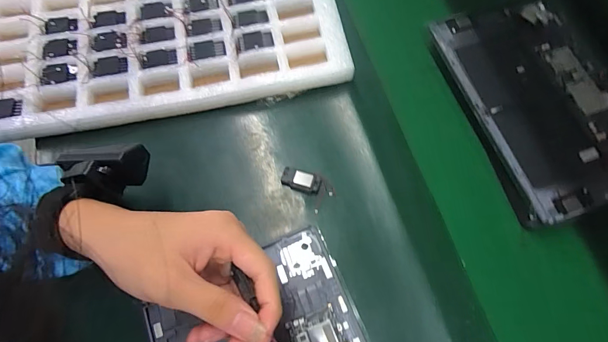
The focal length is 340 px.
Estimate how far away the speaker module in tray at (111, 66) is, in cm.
38.5
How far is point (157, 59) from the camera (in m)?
0.382
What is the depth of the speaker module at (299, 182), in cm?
35.1
